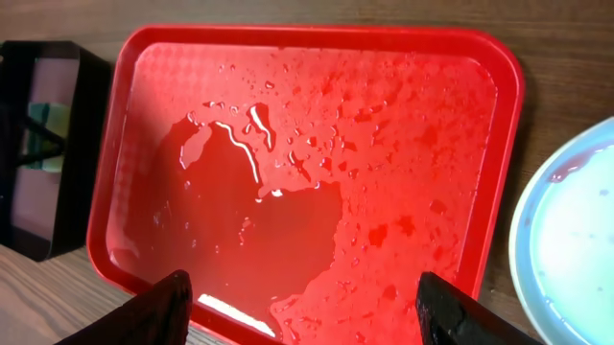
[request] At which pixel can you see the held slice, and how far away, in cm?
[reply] I don't see any held slice in this image.
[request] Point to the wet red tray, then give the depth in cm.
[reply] 385,144, 26 cm
